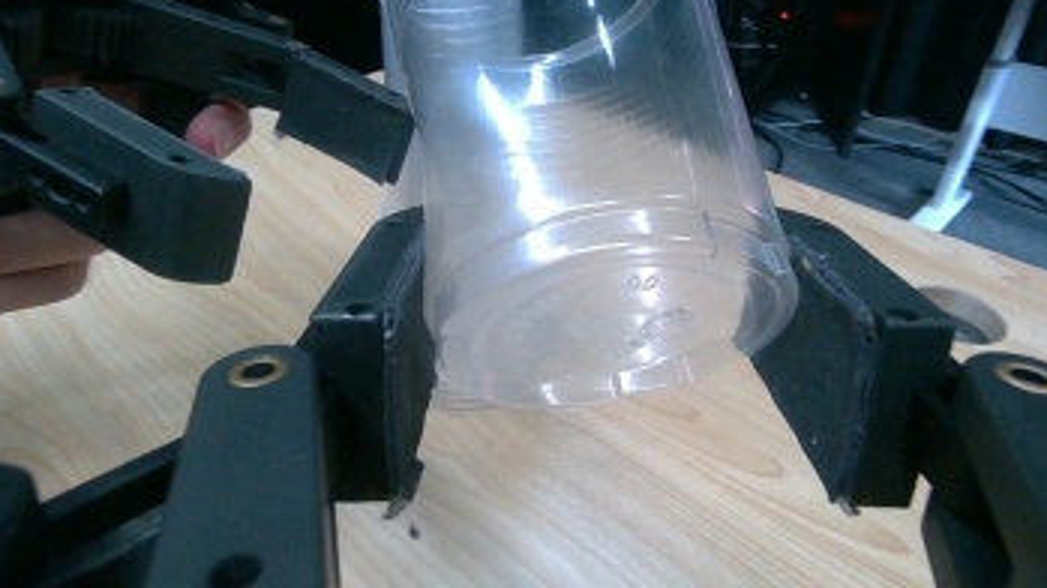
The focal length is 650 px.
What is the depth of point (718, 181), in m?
0.077
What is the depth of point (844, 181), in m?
1.761
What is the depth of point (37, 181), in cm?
11.3
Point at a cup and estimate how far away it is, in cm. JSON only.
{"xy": [607, 271], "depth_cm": 7.3}
